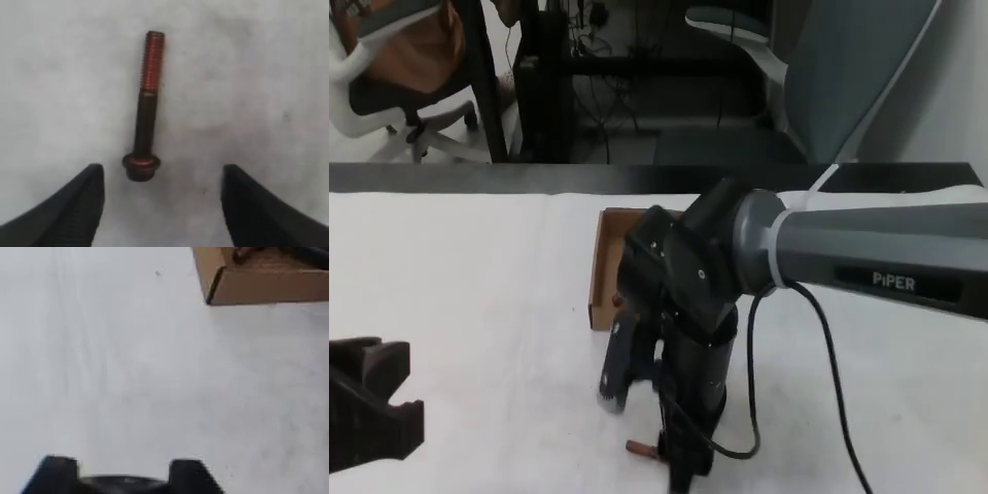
which nearer the surface at x=119, y=439 vs the surface at x=106, y=252 - the surface at x=119, y=439
estimated depth of the surface at x=275, y=332 - 43 cm
the surface at x=294, y=403 or the surface at x=192, y=490 in front - the surface at x=192, y=490
d(the surface at x=119, y=439, the surface at x=192, y=490) - 27 cm
depth to the surface at x=54, y=247 - 43 cm
the surface at x=164, y=278 depth - 44 cm
